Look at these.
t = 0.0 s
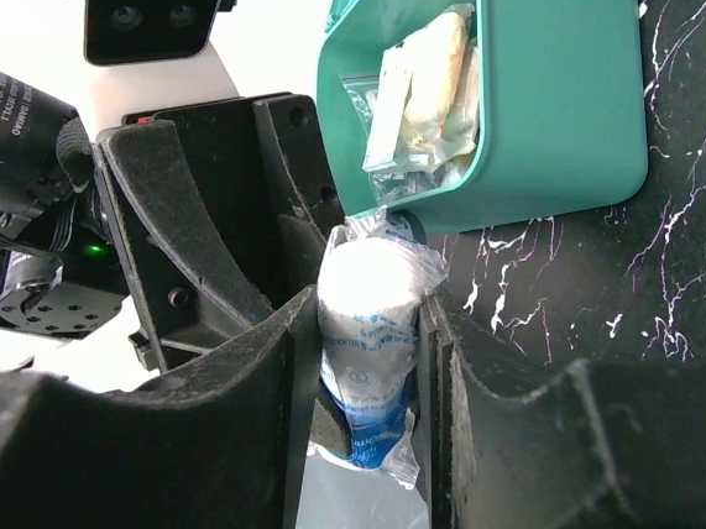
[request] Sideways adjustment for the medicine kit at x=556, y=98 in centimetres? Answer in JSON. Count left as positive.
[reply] {"left_cm": -8.6}
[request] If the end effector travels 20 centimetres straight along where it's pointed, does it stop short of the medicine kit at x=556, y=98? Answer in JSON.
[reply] {"estimate": false}
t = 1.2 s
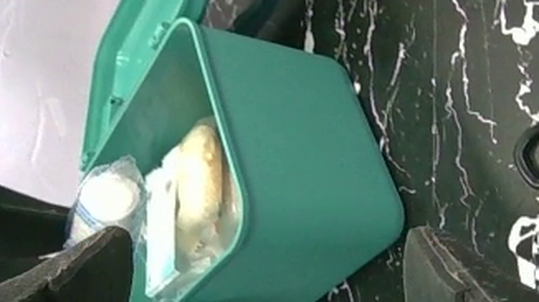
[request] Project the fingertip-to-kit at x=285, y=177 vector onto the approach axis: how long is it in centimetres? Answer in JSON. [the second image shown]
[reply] {"estimate_cm": 13.7}
